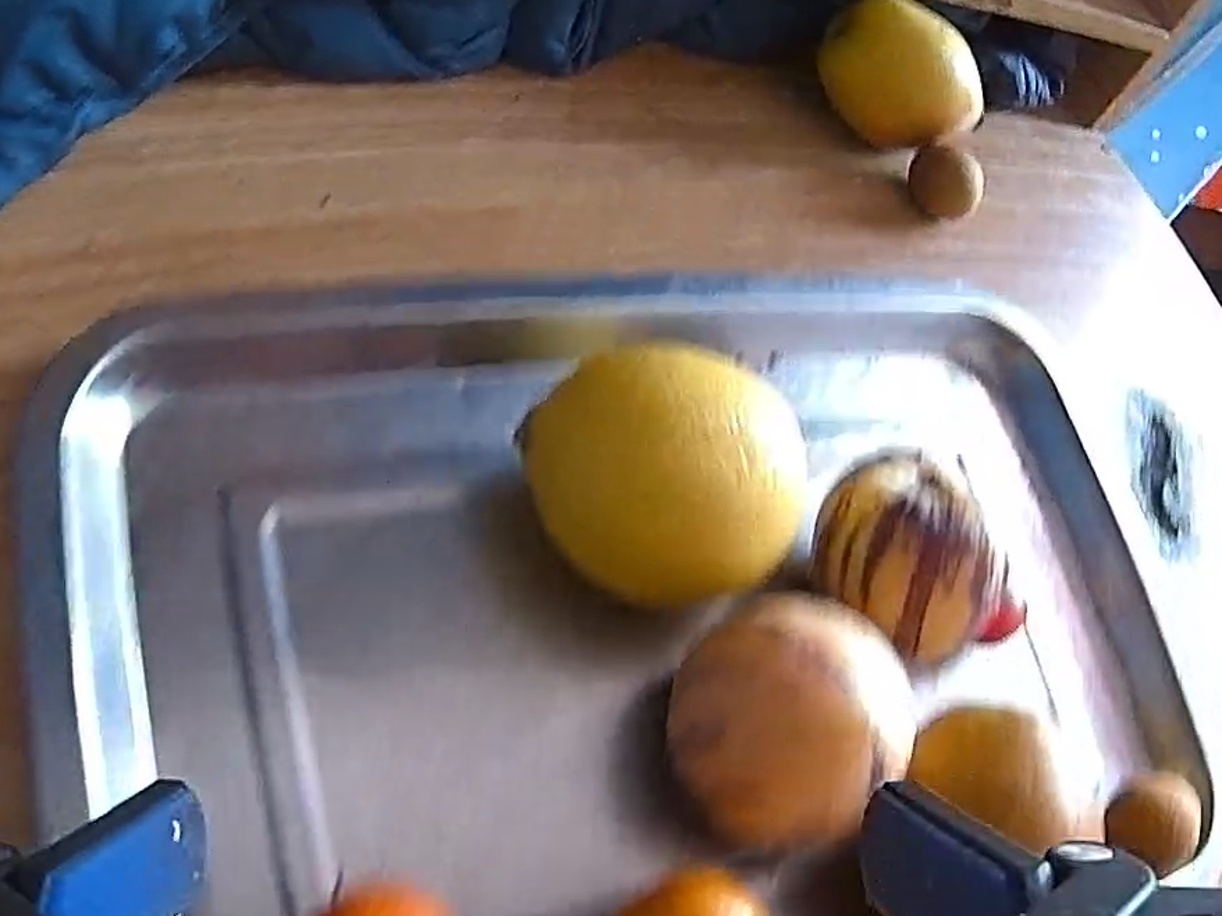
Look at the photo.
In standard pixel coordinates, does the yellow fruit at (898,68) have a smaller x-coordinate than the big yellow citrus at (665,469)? No
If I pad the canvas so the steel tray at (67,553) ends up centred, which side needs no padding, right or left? Right
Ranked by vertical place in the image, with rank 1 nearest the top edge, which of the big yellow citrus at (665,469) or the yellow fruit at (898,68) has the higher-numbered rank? The big yellow citrus
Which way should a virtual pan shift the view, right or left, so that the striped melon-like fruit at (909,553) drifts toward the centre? Right
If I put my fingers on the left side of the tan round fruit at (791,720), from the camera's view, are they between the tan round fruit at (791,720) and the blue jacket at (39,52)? Yes
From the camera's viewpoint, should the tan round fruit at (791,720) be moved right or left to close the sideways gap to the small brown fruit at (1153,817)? Right
